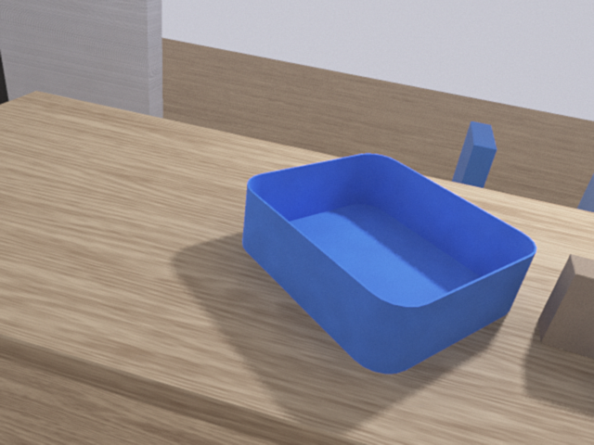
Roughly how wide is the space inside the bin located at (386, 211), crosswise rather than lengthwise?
around 20.6 centimeters
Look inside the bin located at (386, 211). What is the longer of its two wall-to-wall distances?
around 23.6 centimeters
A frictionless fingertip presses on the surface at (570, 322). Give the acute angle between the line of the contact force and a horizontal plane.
around 0 deg
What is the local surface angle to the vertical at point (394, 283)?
around 90 deg
